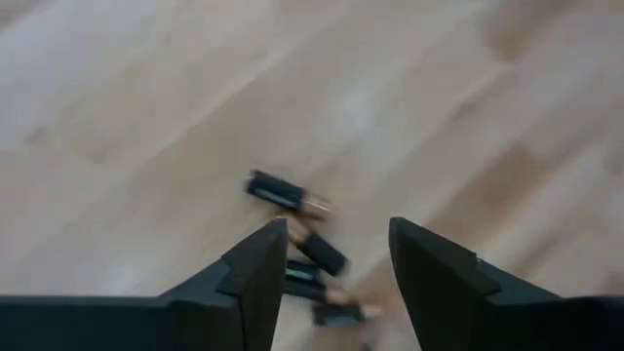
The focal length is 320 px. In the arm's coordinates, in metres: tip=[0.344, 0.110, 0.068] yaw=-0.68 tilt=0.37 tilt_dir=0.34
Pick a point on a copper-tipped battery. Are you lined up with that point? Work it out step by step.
Copper-tipped battery: at (269, 188)
Where the gripper would land: (305, 207)
Error right in the picture ≈ -0.021 m
Error up in the picture ≈ 0.011 m
Picture right, in the arm's axes = (cos(yaw), sin(yaw)) = (cos(-0.68), sin(-0.68)) = (0.778, -0.629)
Picture up, in the arm's axes = (-sin(yaw), cos(yaw)) = (0.629, 0.778)
Move = error right × picture right + error up × picture up = -0.021 × (0.778, -0.629) + 0.011 × (0.629, 0.778) = (-0.009, 0.022) m
Target = tip + move = (0.344, 0.110) + (-0.009, 0.022) = (0.335, 0.132) m
Length of the move = √((-0.009)² + 0.022²) = 0.024 m
Lined up (within 0.02 m)? 0.024 ≥ 0.02, so no
